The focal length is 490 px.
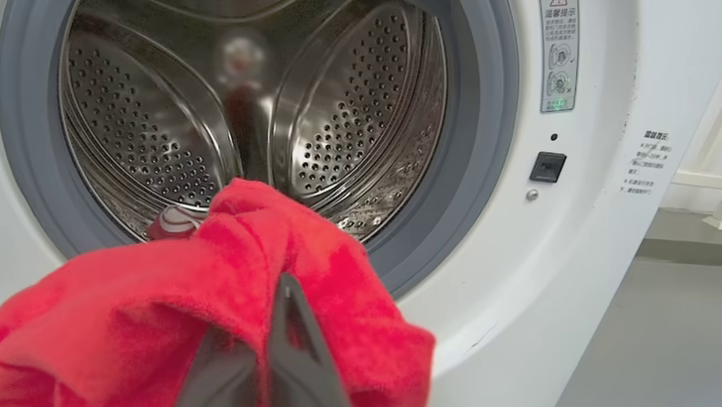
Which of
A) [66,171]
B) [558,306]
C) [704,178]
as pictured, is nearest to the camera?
[66,171]

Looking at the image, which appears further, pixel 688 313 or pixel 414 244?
pixel 688 313

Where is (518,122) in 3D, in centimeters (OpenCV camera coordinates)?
(10.2, -5.4, 34.4)

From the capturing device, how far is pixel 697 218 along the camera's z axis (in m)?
1.520

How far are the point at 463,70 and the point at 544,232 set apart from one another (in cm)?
13.7

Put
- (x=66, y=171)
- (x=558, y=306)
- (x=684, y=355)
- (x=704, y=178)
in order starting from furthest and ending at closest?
(x=704, y=178) > (x=684, y=355) > (x=558, y=306) > (x=66, y=171)

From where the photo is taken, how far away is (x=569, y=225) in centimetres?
37.6

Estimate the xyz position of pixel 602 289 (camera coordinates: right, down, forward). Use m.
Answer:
(0.180, 0.065, 0.403)

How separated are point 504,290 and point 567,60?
16.9cm

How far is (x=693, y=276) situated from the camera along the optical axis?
1.342 meters

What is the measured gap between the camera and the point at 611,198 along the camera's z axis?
1.199 ft

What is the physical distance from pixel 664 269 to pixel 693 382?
454 millimetres

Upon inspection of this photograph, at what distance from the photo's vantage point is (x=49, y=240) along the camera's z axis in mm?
287

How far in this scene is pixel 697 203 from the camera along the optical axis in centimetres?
152.5

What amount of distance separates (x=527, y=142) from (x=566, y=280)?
114 mm

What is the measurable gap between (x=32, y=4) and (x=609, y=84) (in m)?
0.348

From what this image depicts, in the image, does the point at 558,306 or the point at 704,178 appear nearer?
the point at 558,306

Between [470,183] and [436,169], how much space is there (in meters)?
0.028

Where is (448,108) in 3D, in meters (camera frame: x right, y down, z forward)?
(0.058, -0.065, 0.347)

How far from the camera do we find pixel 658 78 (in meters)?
0.332

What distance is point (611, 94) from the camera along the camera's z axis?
0.341 meters

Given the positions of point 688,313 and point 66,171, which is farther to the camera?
point 688,313

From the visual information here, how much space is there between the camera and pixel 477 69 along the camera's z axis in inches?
12.47
